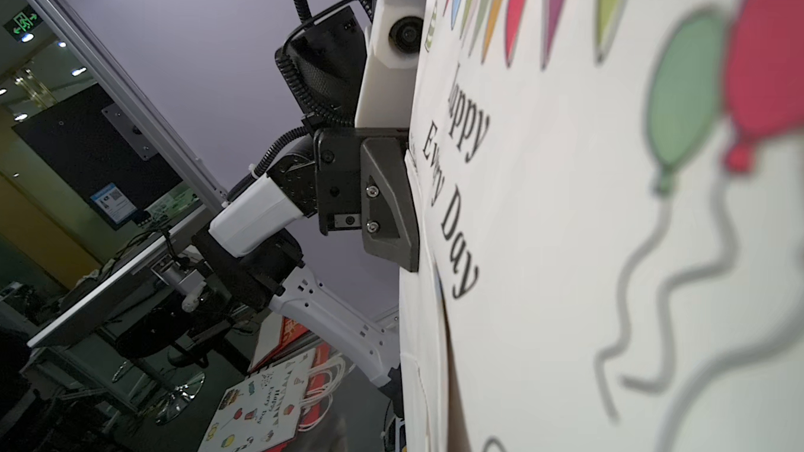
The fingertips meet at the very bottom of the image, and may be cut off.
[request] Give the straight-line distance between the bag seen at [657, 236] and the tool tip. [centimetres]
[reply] 7.6 cm.
